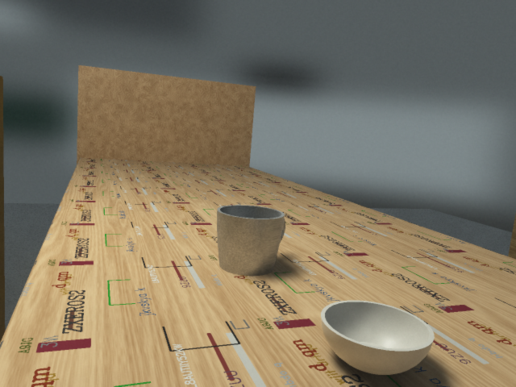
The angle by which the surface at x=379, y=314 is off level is 72°.
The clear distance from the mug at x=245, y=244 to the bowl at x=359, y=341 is 5.7 in.
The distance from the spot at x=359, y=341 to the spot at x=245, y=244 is 6.9 in.
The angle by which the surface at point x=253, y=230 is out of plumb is 4°.
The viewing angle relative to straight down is 81°.
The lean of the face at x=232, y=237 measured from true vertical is 6°.
